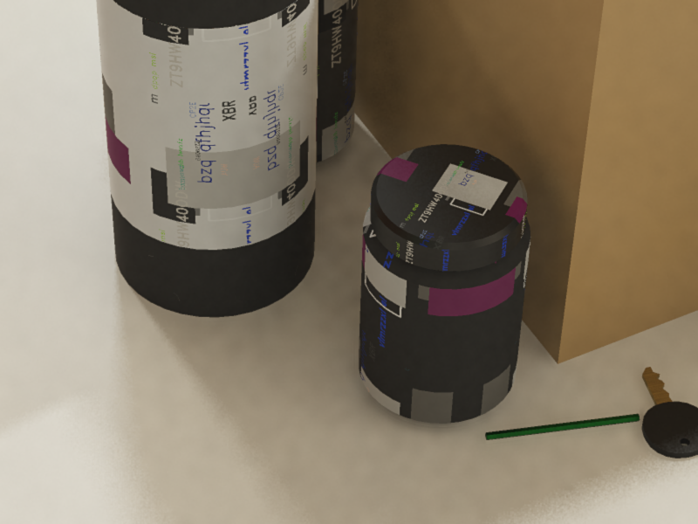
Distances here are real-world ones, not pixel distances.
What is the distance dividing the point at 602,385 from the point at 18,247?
262mm

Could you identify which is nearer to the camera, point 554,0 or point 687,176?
point 554,0

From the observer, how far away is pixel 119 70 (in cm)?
85.6

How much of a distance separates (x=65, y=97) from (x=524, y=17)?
0.28 meters

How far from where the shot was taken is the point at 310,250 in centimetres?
94.5

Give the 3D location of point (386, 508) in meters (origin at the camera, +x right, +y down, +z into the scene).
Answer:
(0.015, 0.097, 0.856)

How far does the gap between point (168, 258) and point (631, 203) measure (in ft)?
0.64

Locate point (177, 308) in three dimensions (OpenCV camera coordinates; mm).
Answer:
(-73, 20, 930)

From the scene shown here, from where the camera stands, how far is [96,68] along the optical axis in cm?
104.9

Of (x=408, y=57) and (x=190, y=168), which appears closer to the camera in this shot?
(x=190, y=168)

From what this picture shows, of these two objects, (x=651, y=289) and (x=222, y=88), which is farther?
(x=651, y=289)

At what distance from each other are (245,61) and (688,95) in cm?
17.1

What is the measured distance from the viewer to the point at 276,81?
853mm

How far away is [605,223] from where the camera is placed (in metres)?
0.87

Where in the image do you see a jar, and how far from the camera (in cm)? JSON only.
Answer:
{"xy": [442, 283], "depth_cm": 82.8}

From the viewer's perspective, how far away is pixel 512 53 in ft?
2.83

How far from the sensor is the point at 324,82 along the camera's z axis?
0.96m

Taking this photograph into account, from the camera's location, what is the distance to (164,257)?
0.91 m
